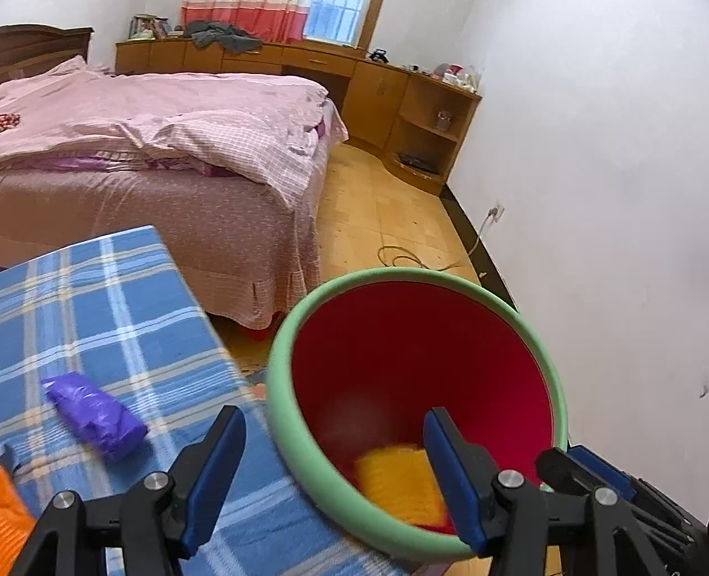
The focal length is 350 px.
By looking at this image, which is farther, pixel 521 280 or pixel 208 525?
pixel 521 280

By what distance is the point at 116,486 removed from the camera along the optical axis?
0.431ft

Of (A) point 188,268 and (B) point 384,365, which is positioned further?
(A) point 188,268

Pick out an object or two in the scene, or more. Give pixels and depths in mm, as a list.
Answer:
- checked tabletop [118,317]: 222 mm

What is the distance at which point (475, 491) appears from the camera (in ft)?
0.228

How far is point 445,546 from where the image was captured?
0.138 metres

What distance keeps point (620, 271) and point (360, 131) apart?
2415mm

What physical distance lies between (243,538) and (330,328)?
182 mm

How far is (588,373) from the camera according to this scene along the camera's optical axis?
84.5 cm

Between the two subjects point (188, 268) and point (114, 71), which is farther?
point (114, 71)

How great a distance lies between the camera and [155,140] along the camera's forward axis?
2.031ft

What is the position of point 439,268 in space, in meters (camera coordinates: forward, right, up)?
(1.579, 0.396, 0.093)

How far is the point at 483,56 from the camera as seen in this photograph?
1927 millimetres

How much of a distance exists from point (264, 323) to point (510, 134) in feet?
5.091

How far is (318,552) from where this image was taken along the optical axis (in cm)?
13.9

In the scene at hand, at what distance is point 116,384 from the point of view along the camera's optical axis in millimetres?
180

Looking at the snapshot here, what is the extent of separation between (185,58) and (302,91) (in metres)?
1.877

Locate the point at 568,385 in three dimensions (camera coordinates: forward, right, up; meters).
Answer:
(0.905, 0.681, -0.288)
